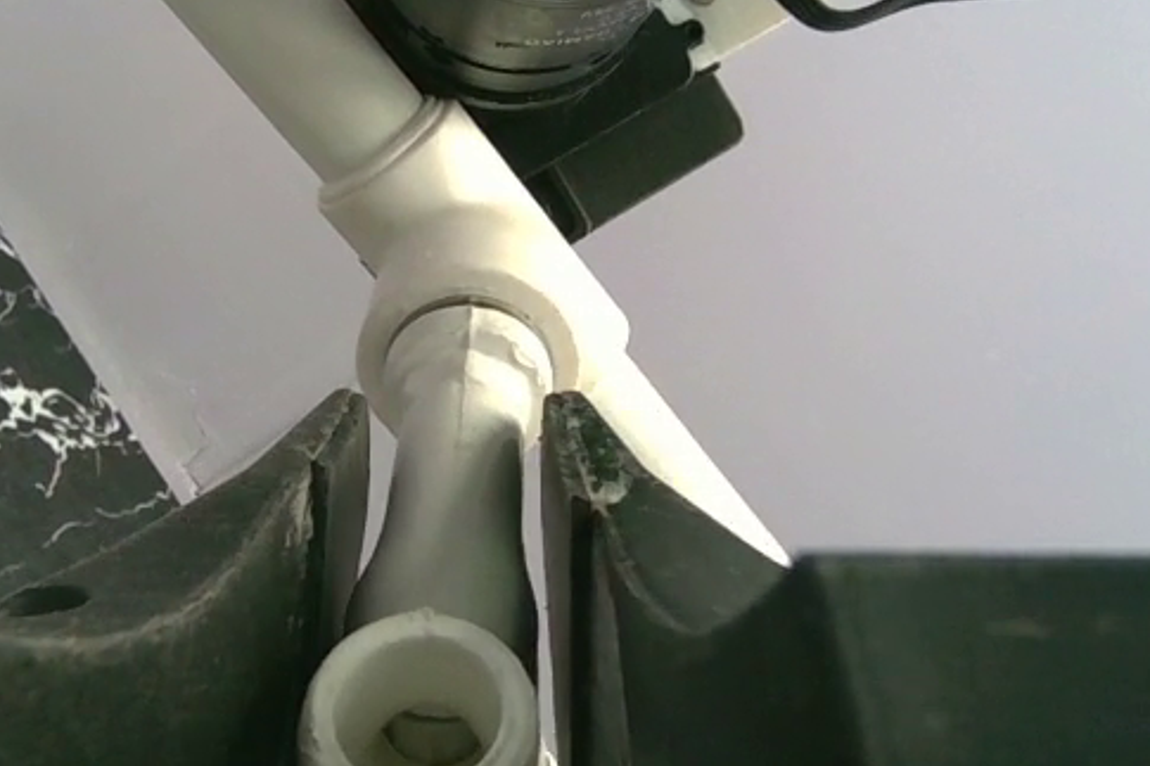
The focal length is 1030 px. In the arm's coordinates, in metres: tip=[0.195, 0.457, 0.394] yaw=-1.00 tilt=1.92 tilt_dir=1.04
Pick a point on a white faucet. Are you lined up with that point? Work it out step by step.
White faucet: pixel (454, 525)
Where the gripper would land if lowered straight down: (450, 409)
Error right in the image ≈ 0.003 m
Error up in the image ≈ -0.029 m
Image right, in the arm's axes = (cos(yaw), sin(yaw)) = (cos(-1.00), sin(-1.00)) = (0.540, -0.841)
Image up, in the arm's axes = (-sin(yaw), cos(yaw)) = (0.841, 0.540)
Move = error right × image right + error up × image up = 0.003 × (0.540, -0.841) + (-0.029) × (0.841, 0.540) = (-0.023, -0.018) m
Goal = tip + move = (0.195, 0.457) + (-0.023, -0.018) = (0.172, 0.439) m
Distance to move = √((-0.023)² + (-0.018)²) = 0.029 m
Lined up (within 0.02 m)? 0.029 ≥ 0.02, so no
